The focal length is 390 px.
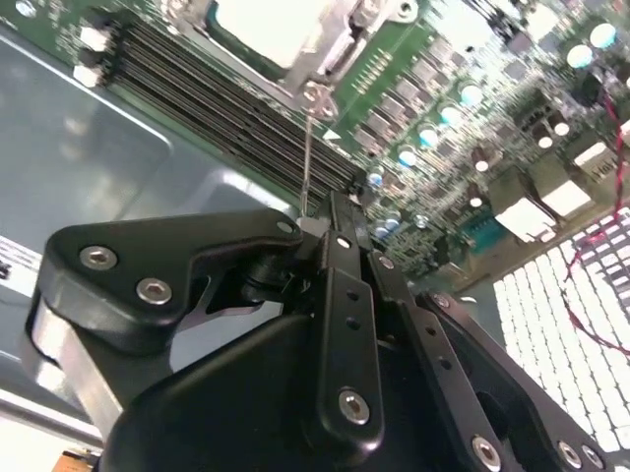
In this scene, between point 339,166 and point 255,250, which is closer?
point 255,250

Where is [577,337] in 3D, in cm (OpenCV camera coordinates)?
(10.3, 4.1, 15.0)

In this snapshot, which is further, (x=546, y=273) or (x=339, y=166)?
(x=339, y=166)

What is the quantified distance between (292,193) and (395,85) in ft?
0.283

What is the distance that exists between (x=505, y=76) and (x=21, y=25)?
9.29 inches

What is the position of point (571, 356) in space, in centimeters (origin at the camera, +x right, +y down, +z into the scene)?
(10.0, 4.7, 14.9)

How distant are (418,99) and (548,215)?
8.2 centimetres

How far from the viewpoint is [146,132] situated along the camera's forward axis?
21.1cm

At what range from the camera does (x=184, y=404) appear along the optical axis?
0.058 meters

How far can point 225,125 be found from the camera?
0.211 metres

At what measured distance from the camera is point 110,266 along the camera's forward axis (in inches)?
2.74

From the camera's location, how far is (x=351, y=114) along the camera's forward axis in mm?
196

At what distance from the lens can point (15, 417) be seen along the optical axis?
0.378ft

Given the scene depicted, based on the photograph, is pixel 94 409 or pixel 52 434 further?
pixel 52 434

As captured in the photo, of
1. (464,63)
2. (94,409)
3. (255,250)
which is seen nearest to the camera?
(94,409)

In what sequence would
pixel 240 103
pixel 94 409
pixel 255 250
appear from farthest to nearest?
1. pixel 240 103
2. pixel 255 250
3. pixel 94 409

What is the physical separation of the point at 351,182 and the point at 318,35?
0.075 m

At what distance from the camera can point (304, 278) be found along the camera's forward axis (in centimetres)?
11.1

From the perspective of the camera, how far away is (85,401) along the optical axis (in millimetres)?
68

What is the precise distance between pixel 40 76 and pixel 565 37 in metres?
0.243

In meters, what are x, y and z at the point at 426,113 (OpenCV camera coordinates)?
(0.055, -0.059, 0.189)

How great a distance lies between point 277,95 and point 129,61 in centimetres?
7.6

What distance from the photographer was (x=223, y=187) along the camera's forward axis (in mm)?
222
